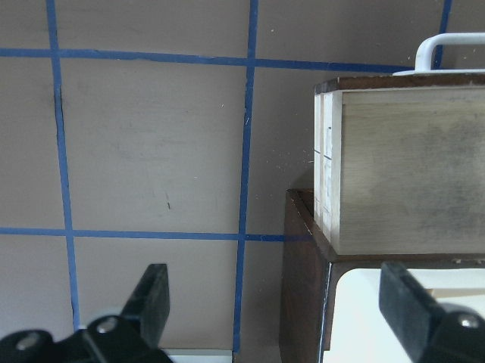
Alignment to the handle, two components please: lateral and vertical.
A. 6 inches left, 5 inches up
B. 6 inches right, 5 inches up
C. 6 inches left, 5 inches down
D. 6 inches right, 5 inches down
B.
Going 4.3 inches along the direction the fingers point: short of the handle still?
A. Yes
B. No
A.
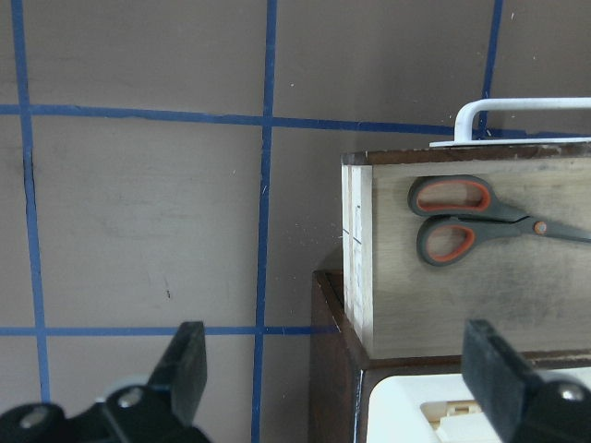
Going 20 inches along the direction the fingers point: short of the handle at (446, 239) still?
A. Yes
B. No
B.
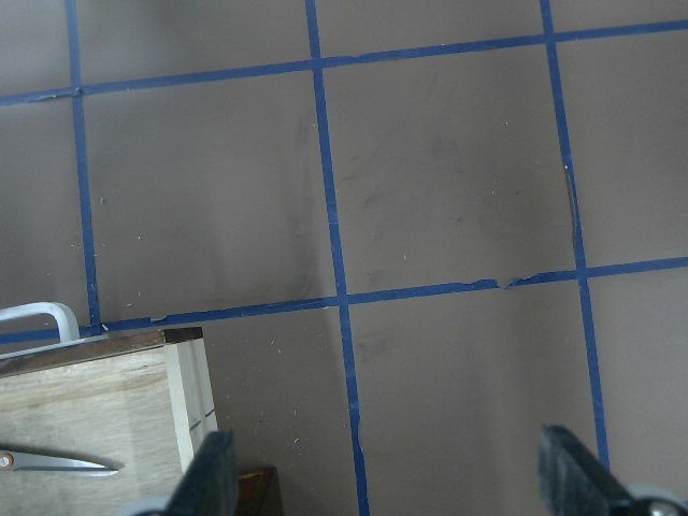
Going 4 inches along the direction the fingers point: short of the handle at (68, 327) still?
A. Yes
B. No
A.
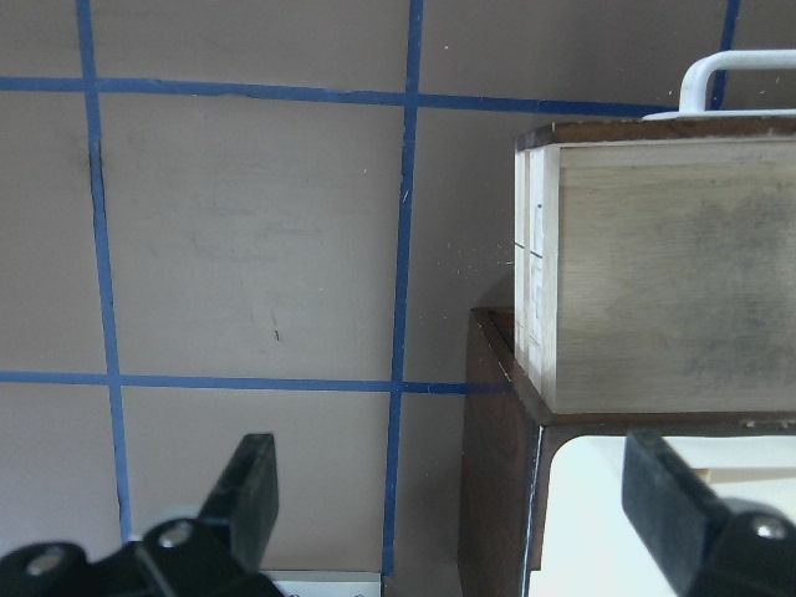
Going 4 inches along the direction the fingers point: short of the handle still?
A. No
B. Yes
B.
